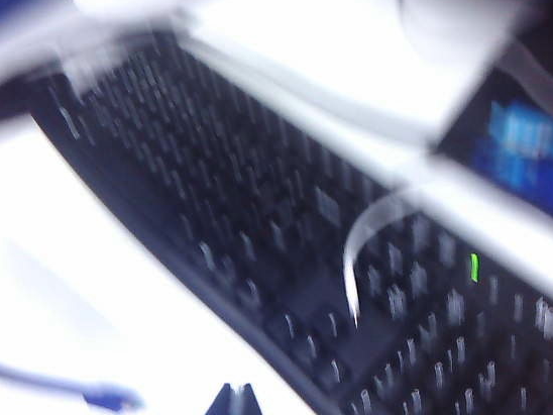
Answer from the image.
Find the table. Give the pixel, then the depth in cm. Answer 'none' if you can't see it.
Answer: x=71, y=273, 36.8 cm
